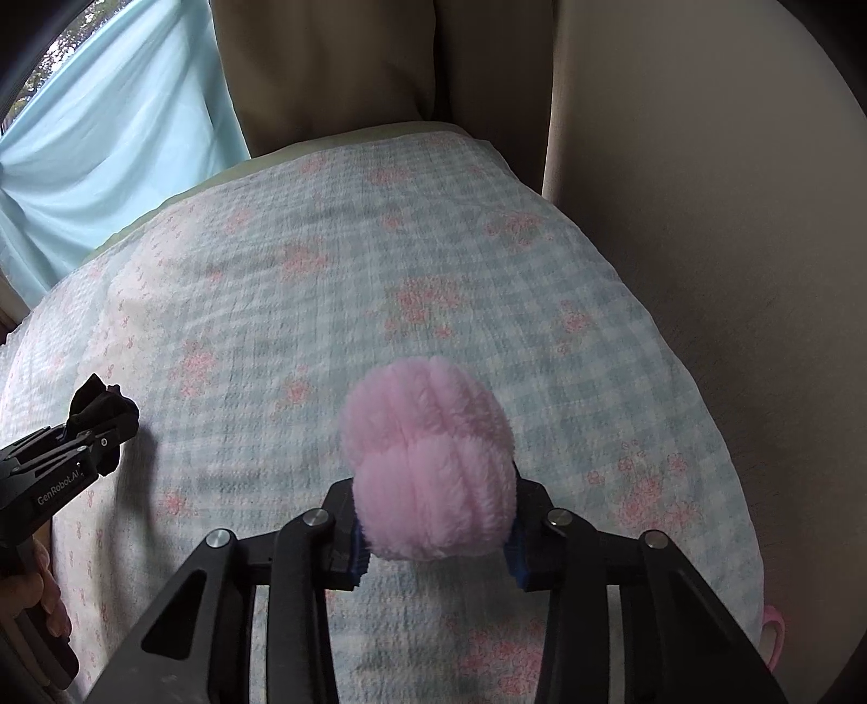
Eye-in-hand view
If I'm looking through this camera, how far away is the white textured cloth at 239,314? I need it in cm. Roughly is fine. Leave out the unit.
23

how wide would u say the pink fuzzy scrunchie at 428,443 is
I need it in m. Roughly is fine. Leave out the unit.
0.04

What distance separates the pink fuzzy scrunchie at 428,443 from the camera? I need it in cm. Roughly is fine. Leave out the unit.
8

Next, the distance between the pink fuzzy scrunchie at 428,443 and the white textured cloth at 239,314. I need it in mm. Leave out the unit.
225

